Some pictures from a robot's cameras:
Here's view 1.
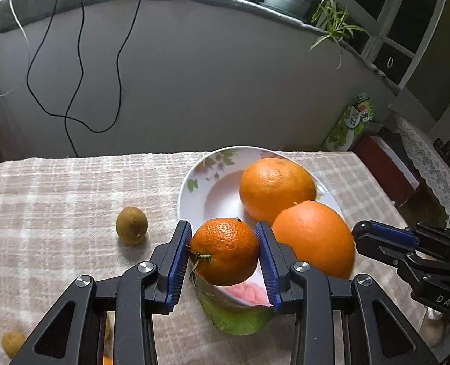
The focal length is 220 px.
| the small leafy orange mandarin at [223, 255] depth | 0.096 m |
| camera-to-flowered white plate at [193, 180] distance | 0.191 m |
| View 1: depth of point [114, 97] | 0.418 m |
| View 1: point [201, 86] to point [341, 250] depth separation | 0.369 m |
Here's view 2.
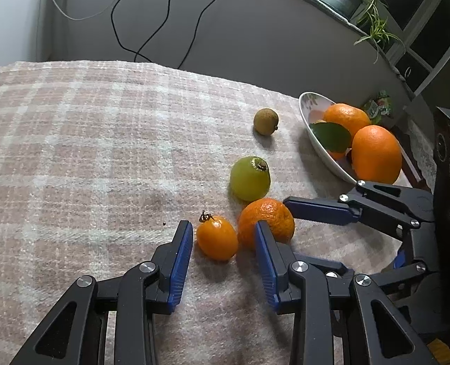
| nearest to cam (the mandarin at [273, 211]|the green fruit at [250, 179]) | the mandarin |
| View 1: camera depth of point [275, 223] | 0.149 m |
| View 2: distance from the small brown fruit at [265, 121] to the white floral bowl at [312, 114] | 0.106 m |
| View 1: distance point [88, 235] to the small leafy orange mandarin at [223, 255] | 0.132 m |
